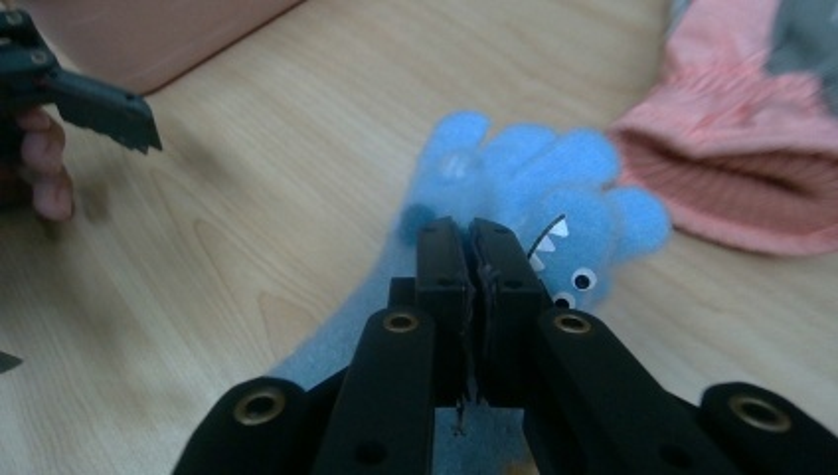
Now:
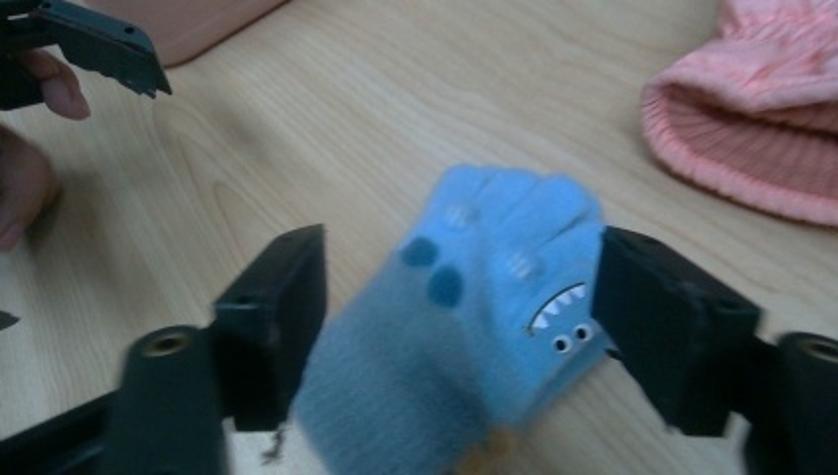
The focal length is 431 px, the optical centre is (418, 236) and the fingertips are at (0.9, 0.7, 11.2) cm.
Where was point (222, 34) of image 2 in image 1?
[189, 64]
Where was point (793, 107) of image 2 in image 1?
[729, 156]
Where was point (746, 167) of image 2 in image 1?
[693, 201]
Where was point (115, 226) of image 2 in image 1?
[89, 268]
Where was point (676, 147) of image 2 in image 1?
[635, 182]
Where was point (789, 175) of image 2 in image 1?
[728, 208]
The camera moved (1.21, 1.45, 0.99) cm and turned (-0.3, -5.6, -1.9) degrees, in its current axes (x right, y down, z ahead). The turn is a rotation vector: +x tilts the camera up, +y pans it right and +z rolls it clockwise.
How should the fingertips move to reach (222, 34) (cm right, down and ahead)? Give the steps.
Same point in image 1: (189, 64)
Lens distortion: small
Corrected for the turn = (189, 64) rotated by (0.3, 5.6, 1.9) degrees = (246, 63)
Shift in y = 63 - 34 = 29 px
Pixels from centre = 63 - 236 = -173 px
Depth = (focal length * move down - pixels from centre * move ahead) / shift = (431 * 1.45 - (-173) * 0.99) / 29 = (624.95 - (-171.27)) / 29 = 796.22 / 29 = 27.5 cm
Right of the camera ~ -12.6 cm
Down from the camera ~ -13.0 cm
Offset = (right, down, depth) - fingertips = (-12.6, -13.0, 27.5) - (0.9, 0.7, 11.2) = (-13.5, -13.7, 16.3) cm
Between the fingers? no
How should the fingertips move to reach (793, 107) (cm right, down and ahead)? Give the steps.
Same point in image 1: (729, 156)
Lens distortion: small
Corrected for the turn = (729, 156) rotated by (0.3, 5.6, 1.9) degrees = (801, 159)
Shift in y = 159 - 107 = 52 px
Pixels from centre = 159 - 236 = -77 px
Depth = (focal length * move down - pixels from centre * move ahead) / shift = (431 * 1.45 - (-77) * 0.99) / 52 = (624.95 - (-76.23)) / 52 = 701.18 / 52 = 13.5 cm
Right of the camera ~ 11.9 cm
Down from the camera ~ -4.1 cm
Offset = (right, down, depth) - fingertips = (11.9, -4.1, 13.5) - (0.9, 0.7, 11.2) = (11.0, -4.8, 2.3) cm
Between the fingers? no
